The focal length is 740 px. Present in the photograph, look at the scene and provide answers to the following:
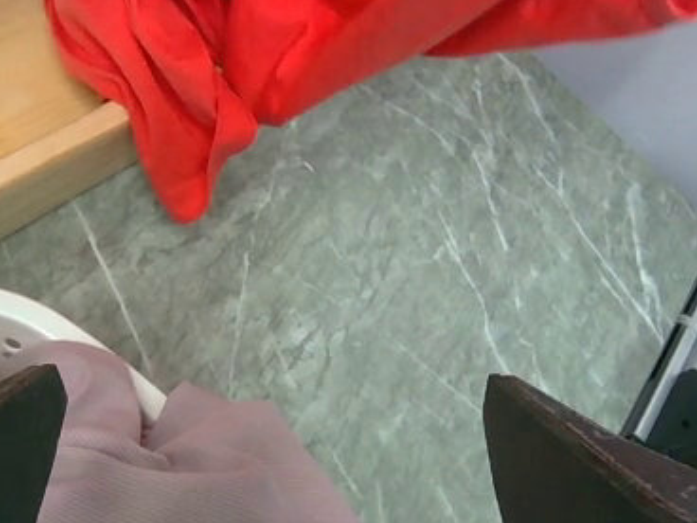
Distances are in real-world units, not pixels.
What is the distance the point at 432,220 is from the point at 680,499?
447 millimetres

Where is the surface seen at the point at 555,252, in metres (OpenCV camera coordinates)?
(0.154, -0.006, 0.564)

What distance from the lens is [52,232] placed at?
1.332 feet

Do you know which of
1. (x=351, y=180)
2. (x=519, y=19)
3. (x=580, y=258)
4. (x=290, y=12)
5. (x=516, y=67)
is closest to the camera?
(x=519, y=19)

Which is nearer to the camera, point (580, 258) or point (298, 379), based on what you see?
point (298, 379)

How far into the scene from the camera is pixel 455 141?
571 mm

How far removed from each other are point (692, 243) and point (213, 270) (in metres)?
0.419

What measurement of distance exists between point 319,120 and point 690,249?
0.336 metres

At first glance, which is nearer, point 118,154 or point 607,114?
point 118,154

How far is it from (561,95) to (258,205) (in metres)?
0.316

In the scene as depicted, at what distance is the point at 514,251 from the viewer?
54.7 centimetres

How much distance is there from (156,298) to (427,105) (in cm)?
27.1

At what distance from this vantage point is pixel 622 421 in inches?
20.52

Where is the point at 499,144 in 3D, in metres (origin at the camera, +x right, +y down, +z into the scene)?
(0.116, -0.090, 0.589)

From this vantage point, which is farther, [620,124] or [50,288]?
[620,124]

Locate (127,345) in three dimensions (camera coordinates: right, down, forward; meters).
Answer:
(-0.120, 0.046, 0.396)

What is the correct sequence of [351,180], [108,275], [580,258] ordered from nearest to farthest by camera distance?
1. [108,275]
2. [351,180]
3. [580,258]

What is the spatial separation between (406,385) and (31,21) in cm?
32.3

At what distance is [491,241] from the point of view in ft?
1.776

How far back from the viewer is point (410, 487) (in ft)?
1.411

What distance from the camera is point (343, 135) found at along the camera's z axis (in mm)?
526

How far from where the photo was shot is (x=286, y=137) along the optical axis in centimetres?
50.5

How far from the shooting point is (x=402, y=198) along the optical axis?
1.721ft
